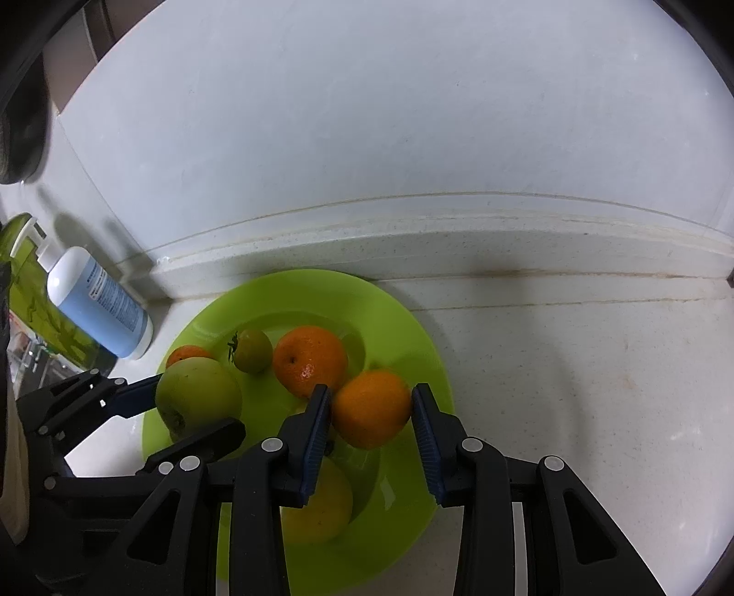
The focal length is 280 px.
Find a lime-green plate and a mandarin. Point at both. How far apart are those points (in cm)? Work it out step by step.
Lime-green plate: at (413, 348), depth ≈ 15.8 cm
Mandarin: at (370, 409), depth ≈ 10.2 cm
Gap in the image plane ≈ 2.9 cm
Depth gap = 15.8 − 10.2 = 5.6 cm
Distance = √(gap in the image plane² + depth gap²) = √(2.9² + 5.6²) = 6.3 cm
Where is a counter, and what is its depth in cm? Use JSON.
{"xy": [573, 367], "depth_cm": 14.9}
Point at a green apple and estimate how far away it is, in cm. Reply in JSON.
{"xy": [198, 395], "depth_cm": 11.7}
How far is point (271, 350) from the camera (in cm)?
17.9
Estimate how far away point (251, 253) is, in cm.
20.2
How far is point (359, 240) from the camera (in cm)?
18.7
